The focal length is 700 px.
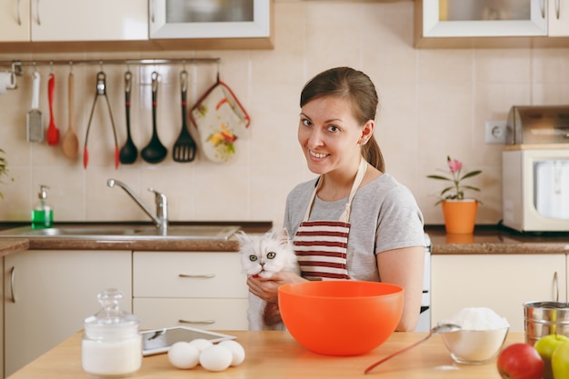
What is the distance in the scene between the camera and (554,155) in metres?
2.65

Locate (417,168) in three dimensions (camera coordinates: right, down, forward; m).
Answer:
(0.59, -0.09, 3.09)

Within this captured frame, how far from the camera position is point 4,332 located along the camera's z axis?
2607 millimetres

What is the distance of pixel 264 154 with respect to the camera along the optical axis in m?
3.12

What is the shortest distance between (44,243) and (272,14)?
131 centimetres

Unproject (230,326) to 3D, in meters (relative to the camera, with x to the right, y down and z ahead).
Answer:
(-0.20, 0.50, 2.56)

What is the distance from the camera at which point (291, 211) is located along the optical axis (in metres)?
1.88

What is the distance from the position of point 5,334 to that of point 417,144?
72.9 inches

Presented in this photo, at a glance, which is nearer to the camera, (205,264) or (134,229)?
(205,264)

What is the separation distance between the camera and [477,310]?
1139 millimetres

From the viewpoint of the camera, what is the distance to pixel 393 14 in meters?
3.05

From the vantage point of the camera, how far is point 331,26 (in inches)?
121

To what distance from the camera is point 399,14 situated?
3.05 meters

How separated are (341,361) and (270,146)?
199 centimetres

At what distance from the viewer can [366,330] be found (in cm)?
117

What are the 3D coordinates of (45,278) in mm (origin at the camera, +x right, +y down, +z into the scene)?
(-882, 329, 2582)

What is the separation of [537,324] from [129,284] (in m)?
1.72

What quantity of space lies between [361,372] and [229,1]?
198 centimetres

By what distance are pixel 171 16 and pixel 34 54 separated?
77cm

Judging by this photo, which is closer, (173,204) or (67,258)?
(67,258)

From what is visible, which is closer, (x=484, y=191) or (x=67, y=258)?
(x=67, y=258)
